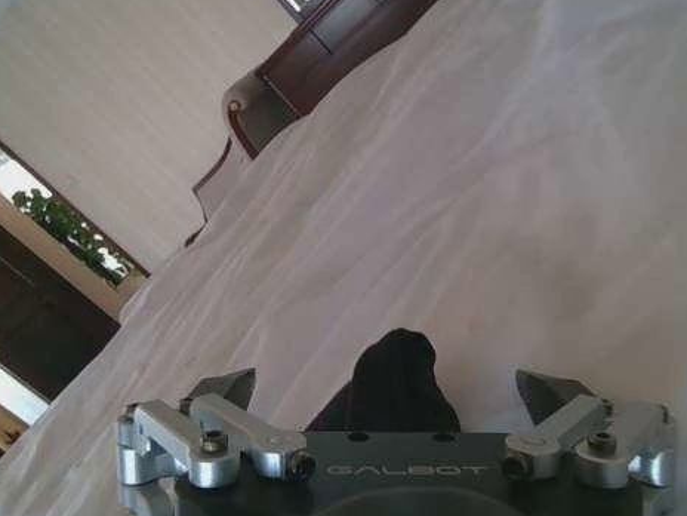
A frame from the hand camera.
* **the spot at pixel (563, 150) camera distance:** 12 inches
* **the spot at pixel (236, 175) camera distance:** 148 inches
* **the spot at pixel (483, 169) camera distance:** 15 inches
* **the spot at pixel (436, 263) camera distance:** 13 inches
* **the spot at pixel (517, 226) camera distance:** 11 inches
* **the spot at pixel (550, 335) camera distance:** 8 inches
